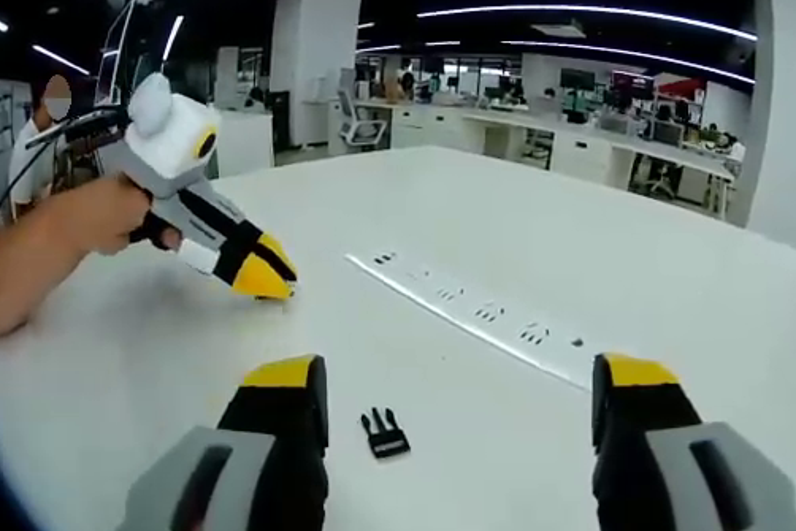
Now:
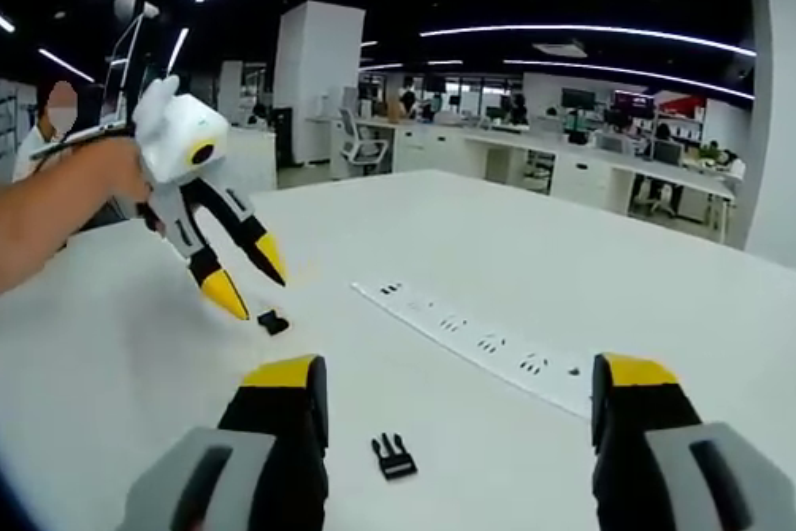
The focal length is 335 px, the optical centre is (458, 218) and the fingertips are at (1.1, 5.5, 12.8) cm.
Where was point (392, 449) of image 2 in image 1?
[383, 425]
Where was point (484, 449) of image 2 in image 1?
[481, 424]
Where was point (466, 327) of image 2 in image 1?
[464, 295]
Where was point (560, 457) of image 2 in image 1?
[561, 431]
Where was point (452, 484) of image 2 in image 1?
[447, 461]
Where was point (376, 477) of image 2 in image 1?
[366, 455]
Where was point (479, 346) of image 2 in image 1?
[477, 315]
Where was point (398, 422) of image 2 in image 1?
[391, 398]
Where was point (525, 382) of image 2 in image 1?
[525, 353]
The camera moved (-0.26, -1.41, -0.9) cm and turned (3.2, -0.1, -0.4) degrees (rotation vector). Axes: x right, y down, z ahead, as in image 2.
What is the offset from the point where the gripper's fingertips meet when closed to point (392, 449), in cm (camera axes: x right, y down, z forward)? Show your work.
Same point in image 1: (383, 425)
Lens distortion: too large to triangulate
Estimated depth ≈ 16.7 cm
Right of the camera ≈ -4.1 cm
Down from the camera ≈ 14.3 cm
Offset = (right, down, depth) − fingertips = (-4.1, 14.3, 16.7) − (1.1, 5.5, 12.8) = (-5.2, 8.8, 3.9) cm
Between the fingers? no
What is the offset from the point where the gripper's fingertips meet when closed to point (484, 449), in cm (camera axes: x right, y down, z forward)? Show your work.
Same point in image 1: (481, 424)
Lens distortion: too large to triangulate
Estimated depth ≈ 17.7 cm
Right of the camera ≈ 1.7 cm
Down from the camera ≈ 14.9 cm
Offset = (right, down, depth) − fingertips = (1.7, 14.9, 17.7) − (1.1, 5.5, 12.8) = (0.6, 9.4, 4.9) cm
Between the fingers? no
